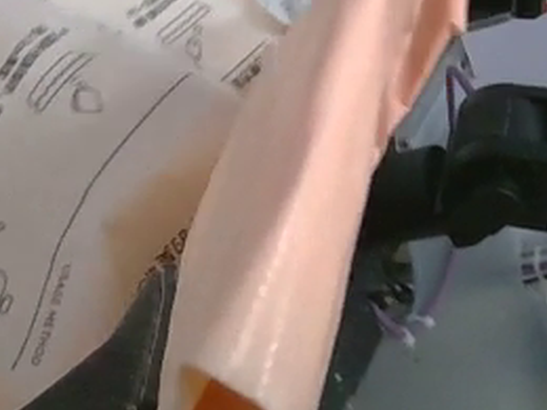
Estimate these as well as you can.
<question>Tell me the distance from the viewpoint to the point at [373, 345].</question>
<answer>about 577 mm</answer>
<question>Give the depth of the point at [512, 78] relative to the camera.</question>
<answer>about 823 mm</answer>
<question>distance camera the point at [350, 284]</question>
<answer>about 561 mm</answer>
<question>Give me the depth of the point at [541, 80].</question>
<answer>about 813 mm</answer>
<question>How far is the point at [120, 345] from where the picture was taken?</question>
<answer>about 106 mm</answer>
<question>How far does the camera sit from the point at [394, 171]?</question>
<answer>about 551 mm</answer>
